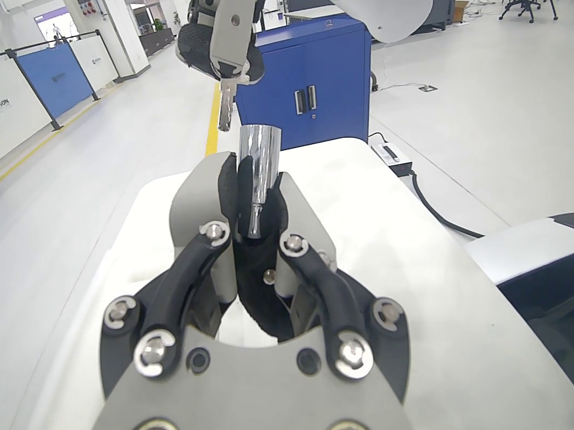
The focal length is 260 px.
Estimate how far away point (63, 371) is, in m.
0.30
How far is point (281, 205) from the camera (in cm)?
10.4
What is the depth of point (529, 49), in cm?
261.2
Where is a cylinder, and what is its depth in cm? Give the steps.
Position in the image: (261, 142)
Opposite edges: (253, 238), (261, 125)
Size in the image = √((261 - 253)² + (238 - 125)²) = 113 px
True size ≈ 5.0 cm
Depth = focal length × true size / size in the image = 260 × 5.0 / 113 = 11.5 cm
